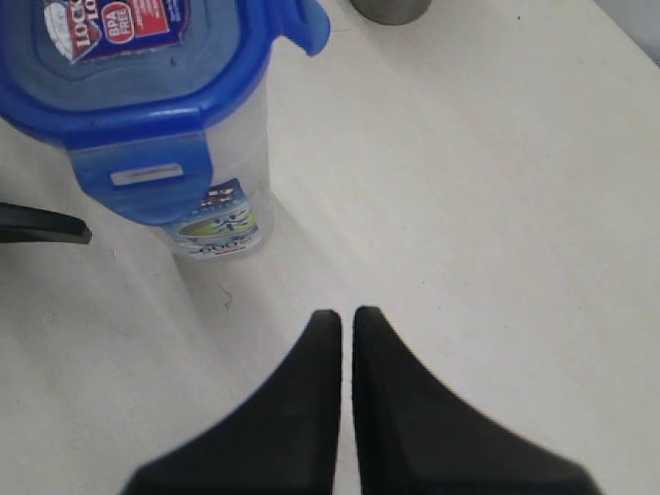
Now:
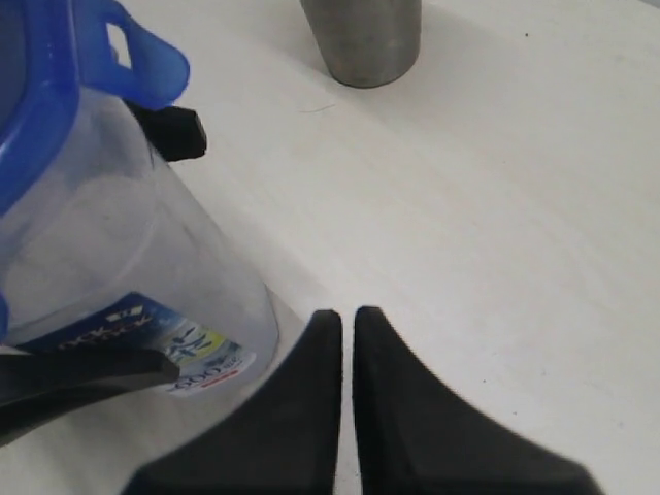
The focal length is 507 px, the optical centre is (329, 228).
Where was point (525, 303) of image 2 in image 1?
[466, 238]
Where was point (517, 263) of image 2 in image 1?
[468, 207]
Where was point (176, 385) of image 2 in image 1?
[201, 249]
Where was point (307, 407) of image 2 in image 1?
on the gripper
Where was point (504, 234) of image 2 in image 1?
[464, 182]
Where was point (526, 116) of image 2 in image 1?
[502, 88]
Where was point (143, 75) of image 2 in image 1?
[307, 26]
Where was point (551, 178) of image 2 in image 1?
[508, 146]
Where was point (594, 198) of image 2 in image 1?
[534, 170]
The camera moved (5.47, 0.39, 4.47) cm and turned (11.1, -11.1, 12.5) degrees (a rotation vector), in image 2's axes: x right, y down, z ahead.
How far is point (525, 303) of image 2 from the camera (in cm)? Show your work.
Same point in image 1: (466, 238)
Lens distortion: small
Corrected for the turn = (466, 238) rotated by (-11.1, 11.1, -12.5) degrees = (592, 297)
Parallax in x = 592 − 525 = 67 px
Pixels from centre = 592 − 329 = 263 px
Depth = (focal length × move right − pixels from centre × move ahead) / parallax = (507 × 5.47 − 263 × 4.47) / 67 = (2773.29 − 1175.61) / 67 = 1597.68 / 67 = 23.8 cm
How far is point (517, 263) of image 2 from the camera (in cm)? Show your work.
Same point in image 1: (468, 207)
Lens distortion: small
Corrected for the turn = (468, 207) rotated by (-11.1, 11.1, -12.5) degrees = (584, 264)
Parallax in x = 584 − 517 = 67 px
Pixels from centre = 584 − 329 = 255 px
Depth = (focal length × move right − pixels from centre × move ahead) / parallax = (507 × 5.47 − 255 × 4.47) / 67 = (2773.29 − 1139.85) / 67 = 1633.44 / 67 = 24.4 cm
